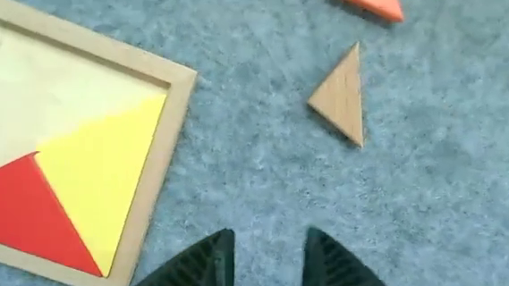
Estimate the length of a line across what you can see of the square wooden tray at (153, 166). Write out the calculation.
Real span: about 12.0 cm
Edge pixels: (5, 264), (82, 26)
Apparent span = sqrt((82 - 5)^2 + (264 - 26)^2) = 250 px
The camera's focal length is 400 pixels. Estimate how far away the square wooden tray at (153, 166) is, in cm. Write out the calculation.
Depth = focal length * real span / apparent span = 400 * 12.0 / 250 = 19.2 cm
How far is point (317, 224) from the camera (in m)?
0.203
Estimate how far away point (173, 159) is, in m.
0.197
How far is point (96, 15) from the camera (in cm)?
18.5
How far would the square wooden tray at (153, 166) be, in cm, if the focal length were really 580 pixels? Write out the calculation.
Depth = focal length * real span / apparent span = 580 * 12.0 / 250 = 27.8 cm
